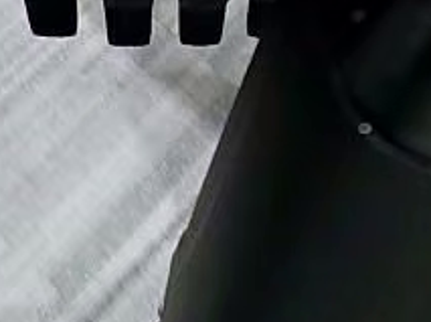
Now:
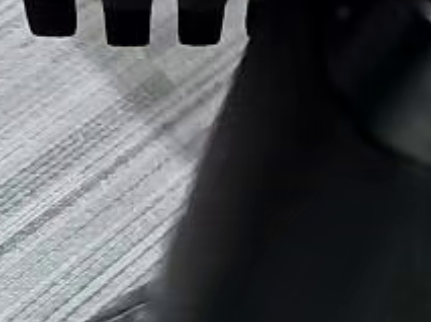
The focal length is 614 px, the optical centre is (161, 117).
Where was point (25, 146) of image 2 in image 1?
[112, 184]
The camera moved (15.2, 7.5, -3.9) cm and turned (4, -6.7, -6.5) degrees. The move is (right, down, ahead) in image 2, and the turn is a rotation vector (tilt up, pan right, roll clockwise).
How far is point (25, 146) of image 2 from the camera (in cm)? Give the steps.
Match in image 1: (112, 184)
Lens distortion: small
Without the rotation = (112, 184) rotated by (-4, 6.7, 6.5) degrees = (174, 225)
Parallax in x = 174 - 25 = 149 px
Pixels from centre = 174 - 161 = 13 px
Depth = (focal length · move right - pixels from centre · move ahead) / parallax = (614 · 15.2 - 13 · (-3.9)) / 149 = (9332.8 - (-50.7)) / 149 = 9383.5 / 149 = 63.0 cm
